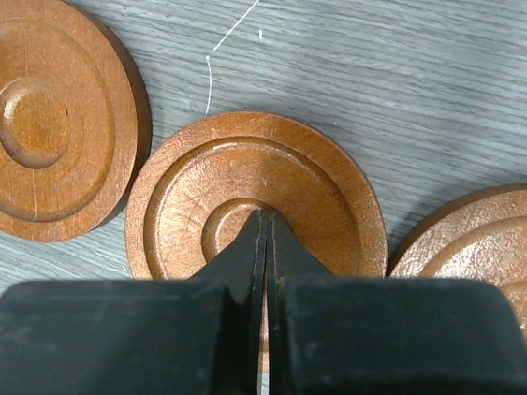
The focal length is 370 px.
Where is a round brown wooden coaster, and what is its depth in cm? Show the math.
Pixel: (65, 128)
Endpoints: (64, 3), (64, 239)
Span in pixels = 239 − 3 = 236 px
True span ≈ 10.2 cm
Distance = focal length × true span ÷ span in pixels = 370 × 10.2 ÷ 236 = 16.0 cm
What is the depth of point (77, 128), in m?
0.16
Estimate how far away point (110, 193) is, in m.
0.16
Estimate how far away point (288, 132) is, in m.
0.14
